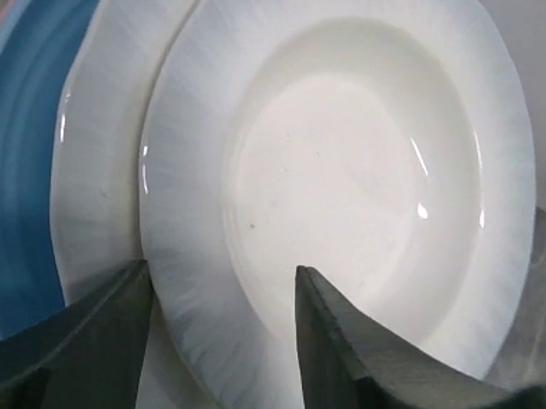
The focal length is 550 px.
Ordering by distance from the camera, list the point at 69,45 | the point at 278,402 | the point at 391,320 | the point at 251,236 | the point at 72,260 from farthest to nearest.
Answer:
the point at 391,320 > the point at 251,236 > the point at 278,402 > the point at 69,45 > the point at 72,260

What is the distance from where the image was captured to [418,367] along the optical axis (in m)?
0.08

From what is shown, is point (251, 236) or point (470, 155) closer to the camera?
point (251, 236)

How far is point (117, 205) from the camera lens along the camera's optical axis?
0.461 ft

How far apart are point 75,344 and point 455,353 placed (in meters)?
0.18

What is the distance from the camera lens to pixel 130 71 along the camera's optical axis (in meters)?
0.14

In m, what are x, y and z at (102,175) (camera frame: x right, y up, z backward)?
(-0.043, 0.007, -0.138)

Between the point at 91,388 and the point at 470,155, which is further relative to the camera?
the point at 470,155

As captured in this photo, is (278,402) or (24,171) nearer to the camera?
(24,171)

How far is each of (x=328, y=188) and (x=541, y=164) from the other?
131 millimetres

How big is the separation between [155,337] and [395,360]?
3.27 inches

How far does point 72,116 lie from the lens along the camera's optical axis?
13.3 centimetres

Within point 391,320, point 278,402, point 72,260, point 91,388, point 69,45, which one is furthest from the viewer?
point 391,320

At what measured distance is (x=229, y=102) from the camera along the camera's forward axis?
162 mm

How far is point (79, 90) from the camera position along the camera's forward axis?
0.13m

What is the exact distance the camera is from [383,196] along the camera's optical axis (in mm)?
237

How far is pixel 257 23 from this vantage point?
0.17 m

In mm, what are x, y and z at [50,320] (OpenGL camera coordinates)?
(-41, -21, -98)

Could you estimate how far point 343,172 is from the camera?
0.23m

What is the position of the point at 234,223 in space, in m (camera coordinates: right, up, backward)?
(-0.013, -0.007, -0.192)

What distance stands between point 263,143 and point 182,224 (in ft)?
0.20

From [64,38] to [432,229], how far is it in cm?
16.6

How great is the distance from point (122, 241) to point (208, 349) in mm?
41
